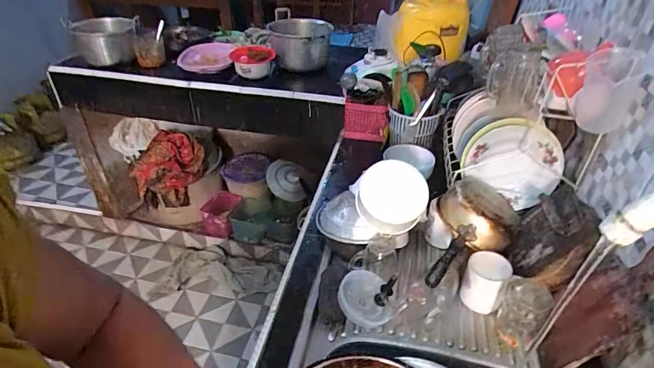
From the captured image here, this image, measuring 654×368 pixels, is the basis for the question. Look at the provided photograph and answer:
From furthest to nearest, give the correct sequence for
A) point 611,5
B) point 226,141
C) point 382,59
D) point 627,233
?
point 226,141 → point 382,59 → point 611,5 → point 627,233

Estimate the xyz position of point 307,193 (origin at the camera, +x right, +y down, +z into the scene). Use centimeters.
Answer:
(-9.3, 4.4, 188.2)

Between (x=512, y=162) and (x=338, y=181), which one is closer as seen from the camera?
(x=512, y=162)

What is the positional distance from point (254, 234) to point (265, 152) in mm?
460

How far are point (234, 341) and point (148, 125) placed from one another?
4.063 ft

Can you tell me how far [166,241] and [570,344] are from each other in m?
1.99

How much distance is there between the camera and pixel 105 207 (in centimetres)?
221.7

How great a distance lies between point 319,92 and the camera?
4.868 ft

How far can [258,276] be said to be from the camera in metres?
2.00

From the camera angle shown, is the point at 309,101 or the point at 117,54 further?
the point at 117,54

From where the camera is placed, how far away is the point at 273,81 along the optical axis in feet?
5.30

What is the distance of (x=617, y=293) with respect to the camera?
0.61 meters

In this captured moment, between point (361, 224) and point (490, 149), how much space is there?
0.37m

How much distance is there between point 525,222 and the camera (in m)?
0.90

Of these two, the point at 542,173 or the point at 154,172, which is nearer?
the point at 542,173

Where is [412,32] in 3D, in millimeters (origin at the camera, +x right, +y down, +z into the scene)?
(335, -592, 1527)

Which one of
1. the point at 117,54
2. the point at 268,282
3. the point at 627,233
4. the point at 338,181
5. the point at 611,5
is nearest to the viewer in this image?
the point at 627,233

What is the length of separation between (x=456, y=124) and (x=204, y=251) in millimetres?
1516

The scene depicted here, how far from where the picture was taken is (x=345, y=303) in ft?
2.54

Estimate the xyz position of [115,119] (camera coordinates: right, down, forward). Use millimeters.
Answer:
(-977, -299, 1804)

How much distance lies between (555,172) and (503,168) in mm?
112

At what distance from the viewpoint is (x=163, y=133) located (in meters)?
1.99

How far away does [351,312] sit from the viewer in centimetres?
76.0
